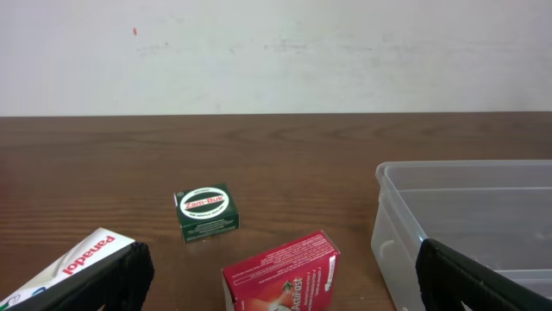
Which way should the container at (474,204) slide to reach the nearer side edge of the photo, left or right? right
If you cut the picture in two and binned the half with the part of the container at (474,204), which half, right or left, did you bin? right
